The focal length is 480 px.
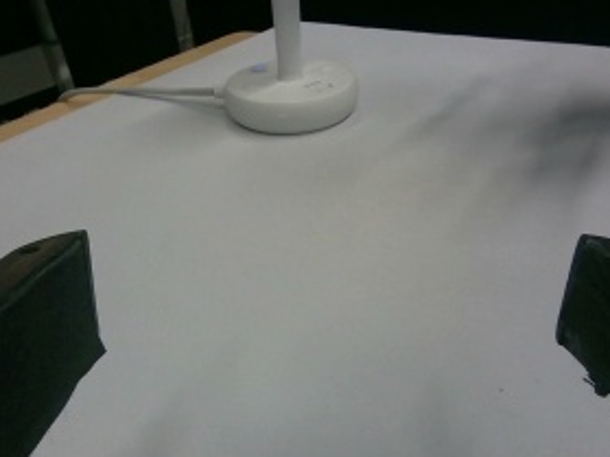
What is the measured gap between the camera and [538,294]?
0.234m

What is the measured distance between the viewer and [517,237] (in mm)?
270

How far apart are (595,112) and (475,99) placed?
0.094 meters

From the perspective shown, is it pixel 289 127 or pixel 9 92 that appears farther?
pixel 9 92

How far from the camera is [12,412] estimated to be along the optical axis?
63mm

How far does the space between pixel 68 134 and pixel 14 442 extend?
41.7cm

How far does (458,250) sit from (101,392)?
0.631 ft

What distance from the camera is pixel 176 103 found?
1.537 feet

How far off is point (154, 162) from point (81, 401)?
0.703ft

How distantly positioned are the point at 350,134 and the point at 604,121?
199 millimetres

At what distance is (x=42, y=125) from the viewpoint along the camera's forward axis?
0.444m

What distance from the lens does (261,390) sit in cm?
19.5

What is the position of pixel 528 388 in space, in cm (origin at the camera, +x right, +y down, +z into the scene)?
(8.9, 6.4, 19.2)

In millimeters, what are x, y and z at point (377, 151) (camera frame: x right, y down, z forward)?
(54, -58, 362)

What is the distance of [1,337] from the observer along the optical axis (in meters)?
0.062

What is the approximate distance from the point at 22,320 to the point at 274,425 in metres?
0.135

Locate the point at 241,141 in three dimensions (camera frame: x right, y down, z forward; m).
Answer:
(-0.053, -0.072, 0.389)

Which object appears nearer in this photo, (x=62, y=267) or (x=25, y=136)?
(x=62, y=267)

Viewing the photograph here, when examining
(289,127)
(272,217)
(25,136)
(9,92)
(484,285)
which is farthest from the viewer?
(9,92)

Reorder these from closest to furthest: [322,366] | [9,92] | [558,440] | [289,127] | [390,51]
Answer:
1. [558,440]
2. [322,366]
3. [289,127]
4. [390,51]
5. [9,92]

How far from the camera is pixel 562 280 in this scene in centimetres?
24.1

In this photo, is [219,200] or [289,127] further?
[289,127]

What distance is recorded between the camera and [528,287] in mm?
238
